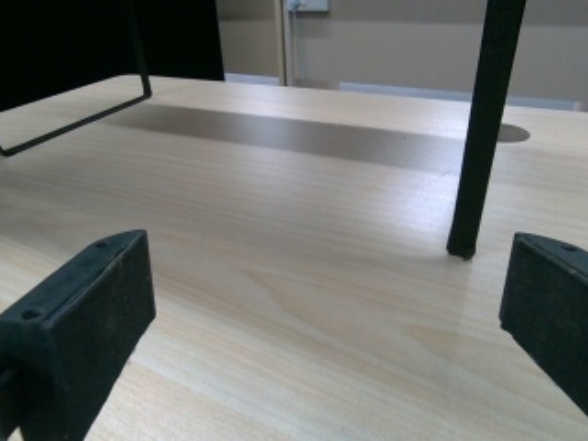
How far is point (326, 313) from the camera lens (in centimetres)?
16.9

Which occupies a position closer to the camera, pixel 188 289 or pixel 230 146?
pixel 188 289

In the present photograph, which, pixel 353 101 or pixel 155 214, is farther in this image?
pixel 353 101

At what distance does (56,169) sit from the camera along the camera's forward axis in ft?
0.974

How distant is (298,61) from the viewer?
4.854 ft

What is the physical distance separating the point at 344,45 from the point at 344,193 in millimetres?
1282

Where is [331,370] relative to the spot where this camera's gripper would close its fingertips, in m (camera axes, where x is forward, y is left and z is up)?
(0.034, -0.007, -0.048)

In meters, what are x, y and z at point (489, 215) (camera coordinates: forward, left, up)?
(0.224, -0.109, 0.003)

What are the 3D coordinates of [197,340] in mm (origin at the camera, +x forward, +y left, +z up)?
(157, 38, -48)

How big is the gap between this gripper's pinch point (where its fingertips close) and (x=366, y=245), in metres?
0.097

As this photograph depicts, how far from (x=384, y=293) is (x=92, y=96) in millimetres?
440

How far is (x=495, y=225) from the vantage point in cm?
21.5

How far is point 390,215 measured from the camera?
225 mm

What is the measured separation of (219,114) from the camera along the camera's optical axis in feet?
1.270

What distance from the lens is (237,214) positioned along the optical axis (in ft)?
0.771

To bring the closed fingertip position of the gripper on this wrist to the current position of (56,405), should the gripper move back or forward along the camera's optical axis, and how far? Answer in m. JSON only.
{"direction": "back", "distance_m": 0.052}

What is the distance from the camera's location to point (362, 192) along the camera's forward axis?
0.249 metres

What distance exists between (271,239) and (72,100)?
14.70 inches

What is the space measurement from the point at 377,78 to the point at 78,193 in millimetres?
1297

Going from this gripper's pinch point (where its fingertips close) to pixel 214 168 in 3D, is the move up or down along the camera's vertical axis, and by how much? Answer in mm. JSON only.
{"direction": "up", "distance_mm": 44}

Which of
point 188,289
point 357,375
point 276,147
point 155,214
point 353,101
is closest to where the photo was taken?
point 357,375

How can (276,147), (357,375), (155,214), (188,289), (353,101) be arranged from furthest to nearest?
(353,101) > (276,147) > (155,214) > (188,289) > (357,375)

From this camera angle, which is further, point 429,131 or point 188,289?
point 429,131

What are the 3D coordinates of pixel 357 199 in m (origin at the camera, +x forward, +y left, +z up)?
(0.243, -0.038, 0.013)

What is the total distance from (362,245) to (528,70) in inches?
50.93

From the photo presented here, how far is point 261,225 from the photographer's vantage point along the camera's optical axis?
226 millimetres

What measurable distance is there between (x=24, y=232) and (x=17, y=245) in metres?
0.013
